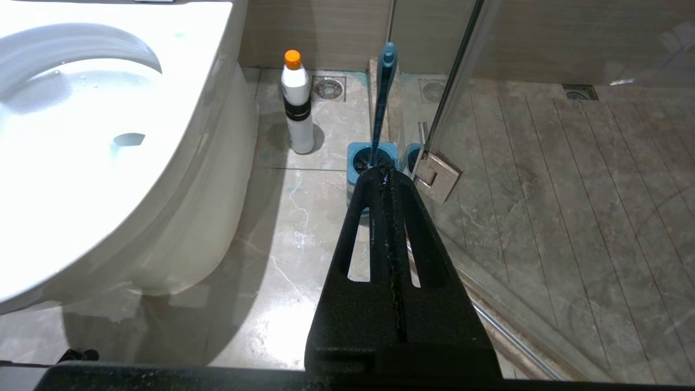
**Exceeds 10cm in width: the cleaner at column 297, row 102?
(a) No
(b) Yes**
(a)

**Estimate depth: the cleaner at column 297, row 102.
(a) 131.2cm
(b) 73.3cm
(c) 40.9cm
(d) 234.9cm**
(b)

